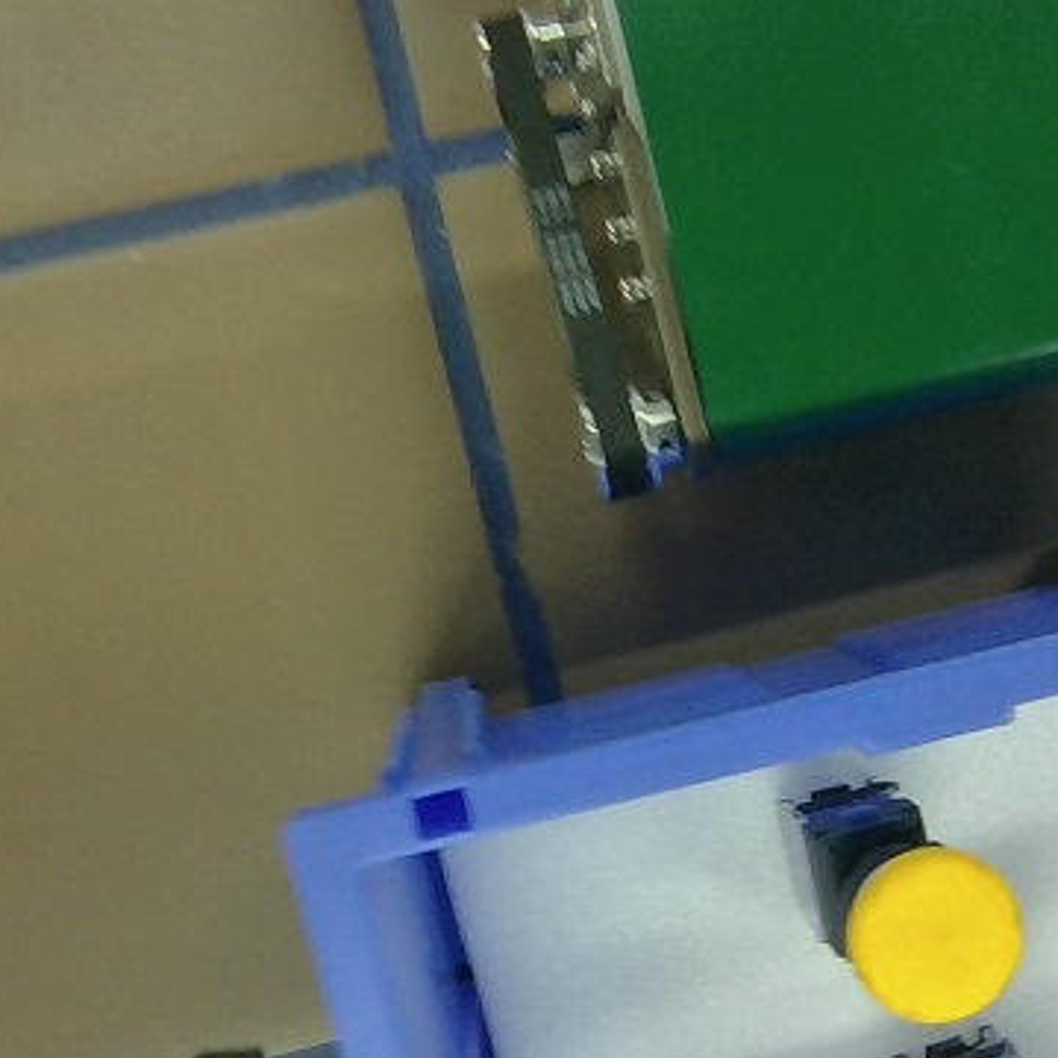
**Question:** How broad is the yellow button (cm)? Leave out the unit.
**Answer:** 3.7

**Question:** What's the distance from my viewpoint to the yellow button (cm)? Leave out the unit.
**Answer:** 29.5

